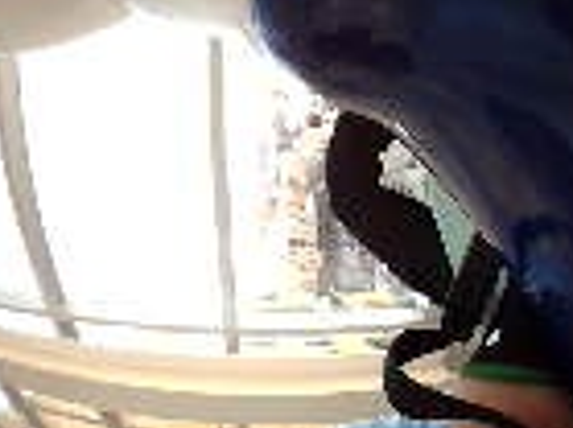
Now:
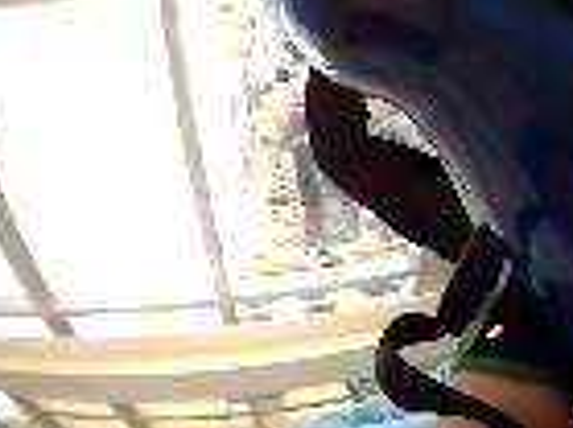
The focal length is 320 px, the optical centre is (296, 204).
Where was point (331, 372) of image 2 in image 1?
[328, 412]
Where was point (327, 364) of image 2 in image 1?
[325, 403]
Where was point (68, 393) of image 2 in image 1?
[60, 390]
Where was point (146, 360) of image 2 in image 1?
[146, 373]
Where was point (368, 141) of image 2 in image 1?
[379, 188]
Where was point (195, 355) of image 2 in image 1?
[195, 377]
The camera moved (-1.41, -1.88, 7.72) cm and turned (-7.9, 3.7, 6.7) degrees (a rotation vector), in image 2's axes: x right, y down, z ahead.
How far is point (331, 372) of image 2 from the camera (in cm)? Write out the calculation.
Match in image 1: (328, 412)
Lens distortion: too large to triangulate
Depth ≈ 134.3 cm
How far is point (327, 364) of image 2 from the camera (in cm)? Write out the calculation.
Match in image 1: (325, 403)
Lens distortion: too large to triangulate
Depth ≈ 132.2 cm
